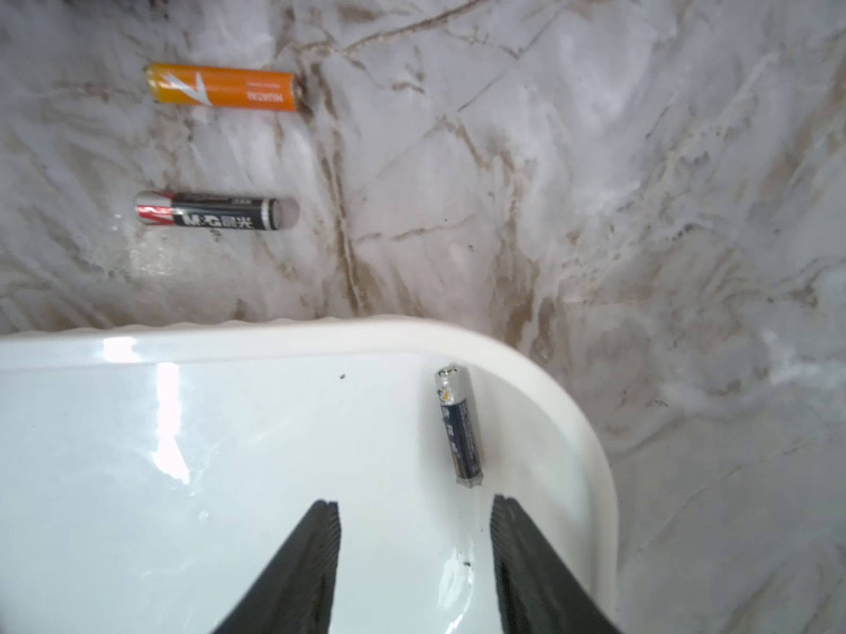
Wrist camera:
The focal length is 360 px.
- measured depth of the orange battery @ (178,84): 10.7 cm
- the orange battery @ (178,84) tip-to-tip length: 4.5 cm
